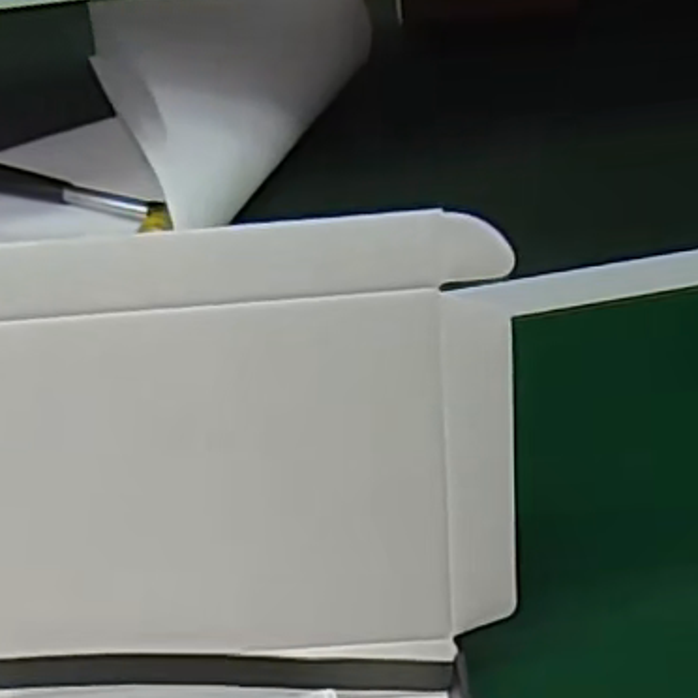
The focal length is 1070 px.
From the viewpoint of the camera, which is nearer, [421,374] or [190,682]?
[421,374]

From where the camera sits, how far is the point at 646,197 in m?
0.887

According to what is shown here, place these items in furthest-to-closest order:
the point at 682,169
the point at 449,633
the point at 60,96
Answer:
the point at 60,96 > the point at 682,169 > the point at 449,633

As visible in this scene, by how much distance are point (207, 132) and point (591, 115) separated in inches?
14.90

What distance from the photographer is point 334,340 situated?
0.431 meters

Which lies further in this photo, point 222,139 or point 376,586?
point 222,139

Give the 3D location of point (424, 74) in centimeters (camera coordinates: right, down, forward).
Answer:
(6.7, -24.4, 94.3)

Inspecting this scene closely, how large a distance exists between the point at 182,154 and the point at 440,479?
12.41 inches

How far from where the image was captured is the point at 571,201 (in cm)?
91.9

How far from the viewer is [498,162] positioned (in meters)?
0.938

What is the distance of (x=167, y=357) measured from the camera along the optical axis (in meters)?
0.448

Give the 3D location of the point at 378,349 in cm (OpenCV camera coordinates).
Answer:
(1.2, 0.0, 42.8)

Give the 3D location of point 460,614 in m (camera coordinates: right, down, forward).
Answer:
(0.049, 0.115, 0.466)

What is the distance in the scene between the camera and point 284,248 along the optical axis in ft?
1.360

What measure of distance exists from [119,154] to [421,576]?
0.428m

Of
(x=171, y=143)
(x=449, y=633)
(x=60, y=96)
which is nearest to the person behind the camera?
(x=449, y=633)

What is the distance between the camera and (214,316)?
0.433 m

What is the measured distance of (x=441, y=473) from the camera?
0.441 metres

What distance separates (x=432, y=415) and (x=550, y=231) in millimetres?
532

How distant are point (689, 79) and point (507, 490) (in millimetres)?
545

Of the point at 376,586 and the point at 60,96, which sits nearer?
the point at 376,586

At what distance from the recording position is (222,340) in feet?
1.441

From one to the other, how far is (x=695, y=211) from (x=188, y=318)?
56.3 centimetres
